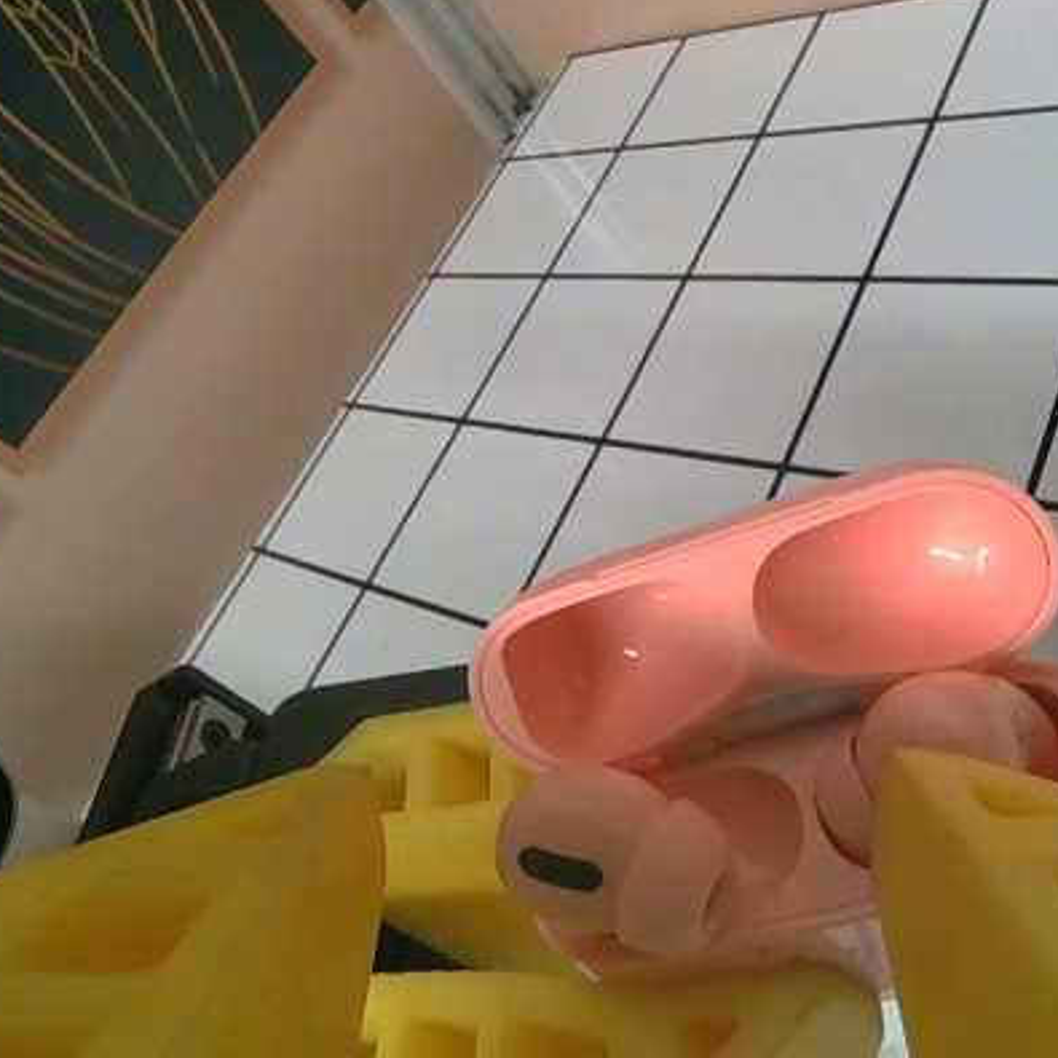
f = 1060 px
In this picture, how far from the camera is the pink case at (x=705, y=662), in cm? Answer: About 10.6 centimeters.
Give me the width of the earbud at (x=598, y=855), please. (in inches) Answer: About 0.6 inches.
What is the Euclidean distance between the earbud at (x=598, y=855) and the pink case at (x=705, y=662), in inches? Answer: About 0.9 inches.
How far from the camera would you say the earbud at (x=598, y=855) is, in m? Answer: About 0.094 meters.
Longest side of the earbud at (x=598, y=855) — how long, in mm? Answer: About 22 millimeters.
